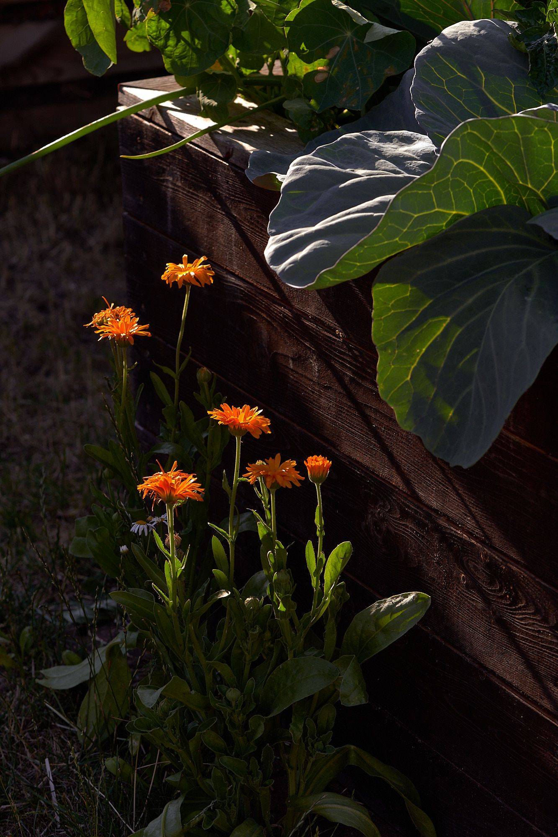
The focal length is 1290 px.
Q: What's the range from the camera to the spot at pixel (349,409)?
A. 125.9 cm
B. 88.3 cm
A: A. 125.9 cm
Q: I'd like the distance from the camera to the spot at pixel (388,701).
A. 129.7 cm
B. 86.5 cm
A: A. 129.7 cm
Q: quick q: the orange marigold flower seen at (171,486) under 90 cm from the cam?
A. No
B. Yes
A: A. No
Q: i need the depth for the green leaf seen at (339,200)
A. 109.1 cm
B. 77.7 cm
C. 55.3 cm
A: A. 109.1 cm
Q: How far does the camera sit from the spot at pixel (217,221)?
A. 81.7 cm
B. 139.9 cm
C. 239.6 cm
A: B. 139.9 cm
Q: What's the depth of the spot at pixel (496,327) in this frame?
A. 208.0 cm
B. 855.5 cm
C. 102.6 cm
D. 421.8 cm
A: C. 102.6 cm
